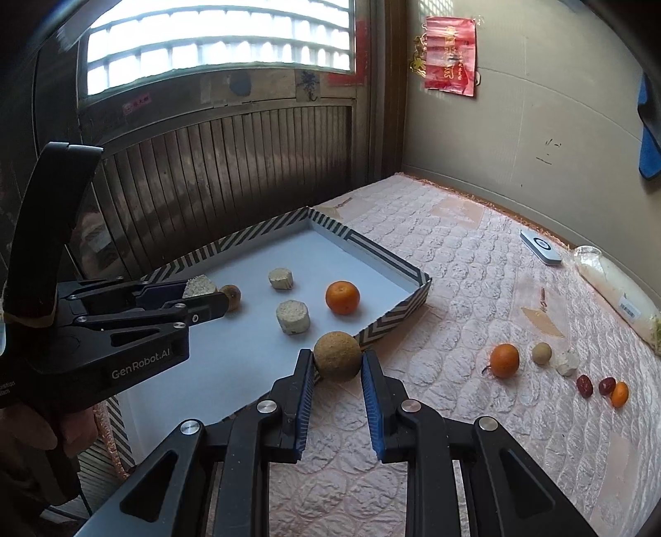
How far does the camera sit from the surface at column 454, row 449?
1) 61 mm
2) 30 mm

1

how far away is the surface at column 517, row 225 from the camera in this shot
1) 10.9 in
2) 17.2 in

2

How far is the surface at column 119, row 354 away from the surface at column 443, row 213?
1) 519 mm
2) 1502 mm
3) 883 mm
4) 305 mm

1

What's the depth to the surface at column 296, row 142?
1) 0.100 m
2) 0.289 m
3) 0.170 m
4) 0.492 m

4

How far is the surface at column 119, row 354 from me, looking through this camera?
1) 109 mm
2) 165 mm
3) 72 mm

3

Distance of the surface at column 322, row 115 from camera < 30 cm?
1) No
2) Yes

1

